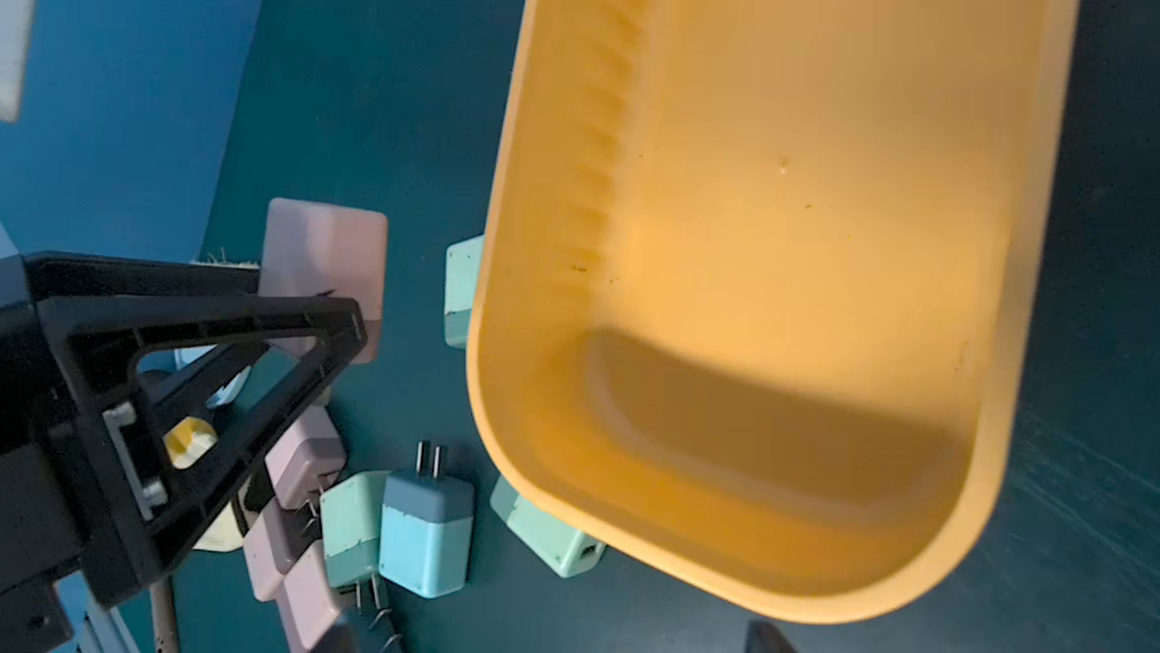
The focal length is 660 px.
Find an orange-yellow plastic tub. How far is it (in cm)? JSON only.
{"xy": [780, 132], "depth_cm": 24.4}
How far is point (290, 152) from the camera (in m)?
0.48
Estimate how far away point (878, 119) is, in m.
0.22
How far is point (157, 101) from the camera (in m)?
0.52
